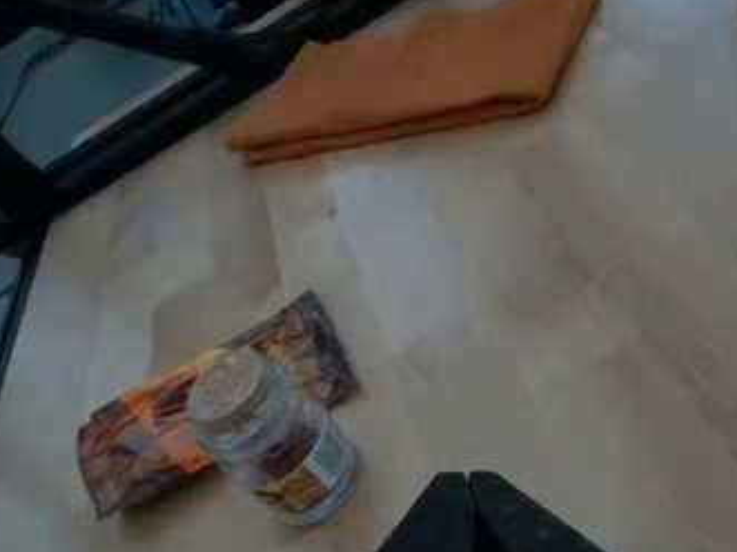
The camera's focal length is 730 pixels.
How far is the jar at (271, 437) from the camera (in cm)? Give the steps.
Physical span ≈ 6.7 cm
Endpoints: (205, 371), (339, 504)
Span in the image = sqrt((339 - 205)^2 + (504 - 371)^2) = 189 px
Distance = focal length * physical span / span in the image = 730 * 6.7 / 189 = 25.9 cm
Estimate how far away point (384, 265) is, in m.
0.350
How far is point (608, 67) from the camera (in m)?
0.372
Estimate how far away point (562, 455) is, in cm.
23.6
